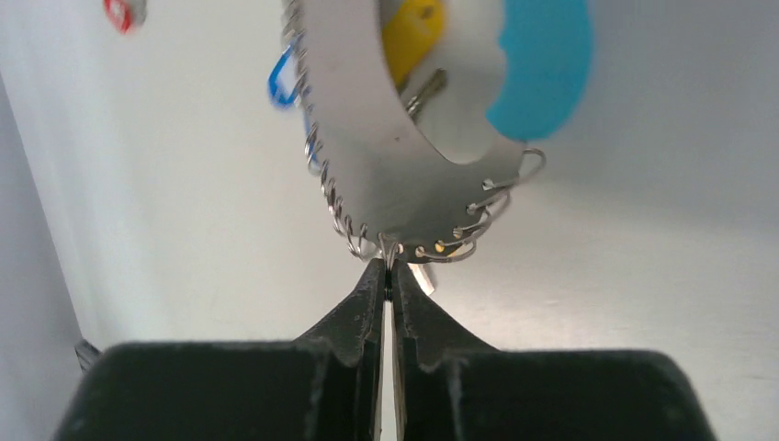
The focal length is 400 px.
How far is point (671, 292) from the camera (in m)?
0.141
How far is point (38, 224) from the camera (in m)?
0.691
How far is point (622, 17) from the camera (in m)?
0.130
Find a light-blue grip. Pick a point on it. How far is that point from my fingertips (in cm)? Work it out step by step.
Where the fingertips would meet: pixel (388, 266), depth ≈ 14.9 cm
Light-blue grip: pixel (545, 41), depth ≈ 14.5 cm
Forward = object depth − fingertip depth = 14.5 − 14.9 = -0.4 cm
Right of the fingertips ≈ 5.8 cm
Down from the fingertips ≈ -8.3 cm
Total distance = √(forward² + right² + down²) = √((-0.4)² + 5.8² + (-8.3)²) = 10.1 cm
